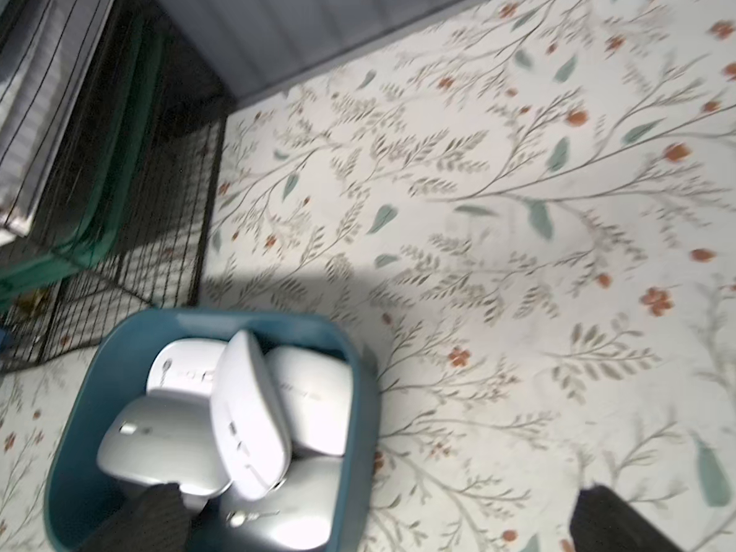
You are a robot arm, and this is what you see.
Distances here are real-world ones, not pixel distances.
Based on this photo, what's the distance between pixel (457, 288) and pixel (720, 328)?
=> The vector from pixel (457, 288) to pixel (720, 328) has a length of 16.1 cm.
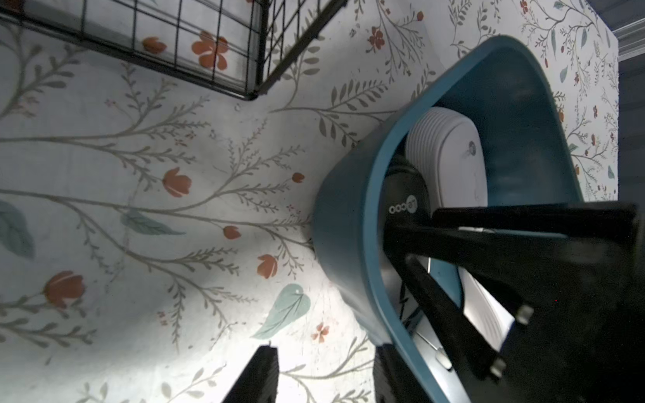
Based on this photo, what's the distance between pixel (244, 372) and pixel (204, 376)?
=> The vector from pixel (244, 372) to pixel (204, 376) has a length of 5.6 cm.
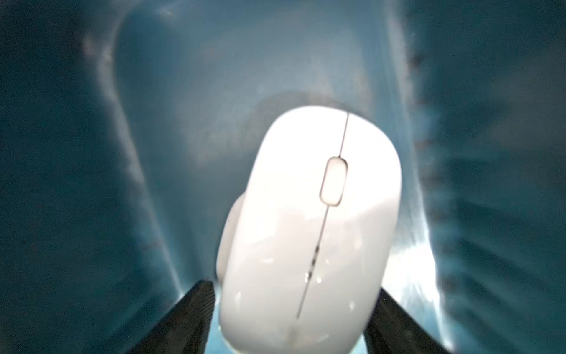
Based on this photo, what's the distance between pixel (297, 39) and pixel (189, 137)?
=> The vector from pixel (297, 39) to pixel (189, 137) has a length of 6.1 cm.
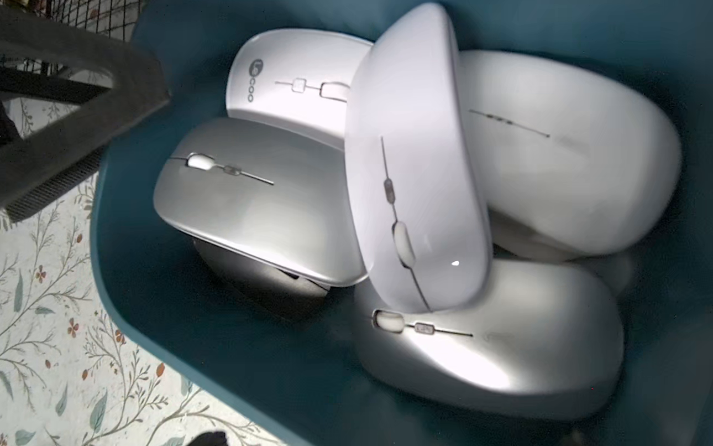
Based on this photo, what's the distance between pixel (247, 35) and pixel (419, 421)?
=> The vector from pixel (247, 35) to pixel (419, 421) has a length of 18.3 cm.
